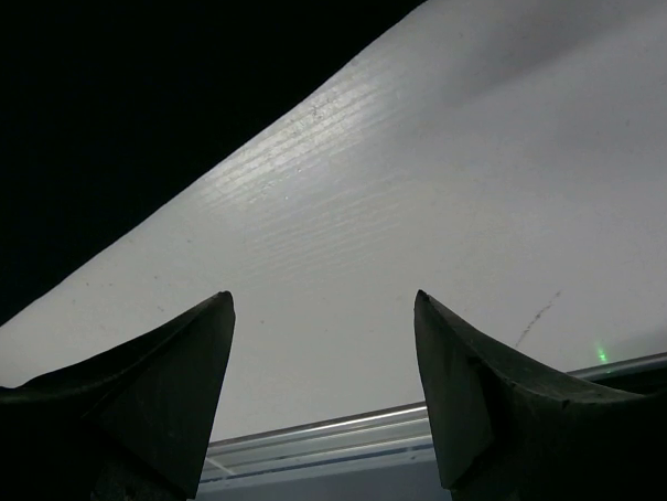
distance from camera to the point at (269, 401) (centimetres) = 38.3
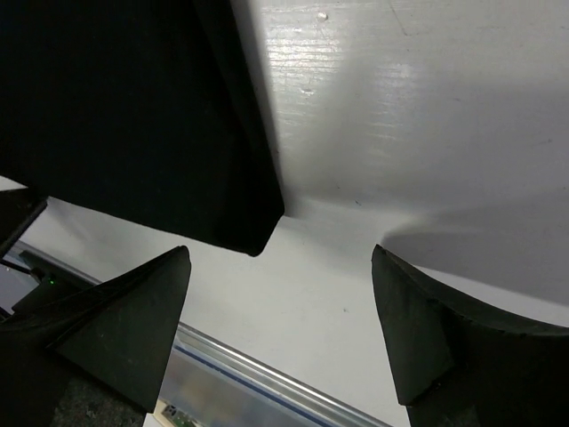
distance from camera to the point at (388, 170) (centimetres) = 12.3
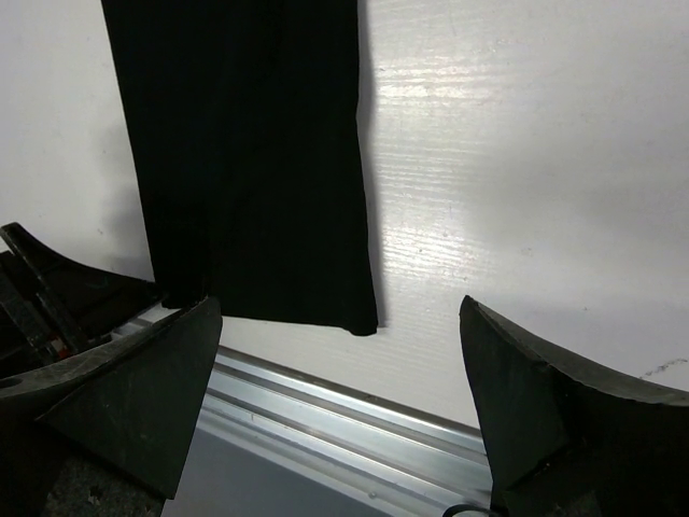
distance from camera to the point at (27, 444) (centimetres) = 6.3
